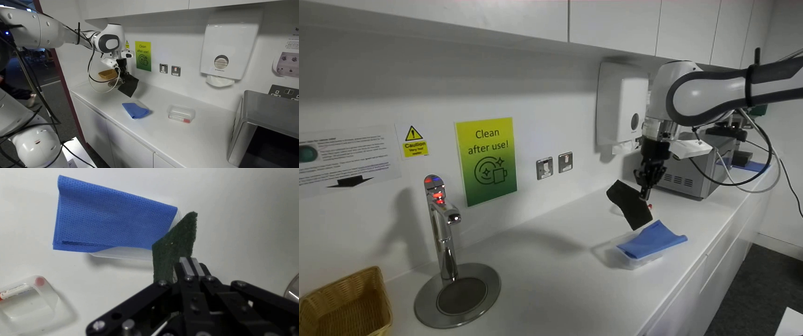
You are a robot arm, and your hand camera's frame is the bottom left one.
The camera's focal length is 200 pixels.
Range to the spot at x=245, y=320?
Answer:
8.7 cm
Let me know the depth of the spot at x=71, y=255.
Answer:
43.0 cm
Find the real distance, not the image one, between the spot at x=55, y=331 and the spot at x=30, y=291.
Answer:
13.3 cm
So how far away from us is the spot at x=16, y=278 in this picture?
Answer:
45.1 cm
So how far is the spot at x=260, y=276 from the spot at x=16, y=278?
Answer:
58.0 cm
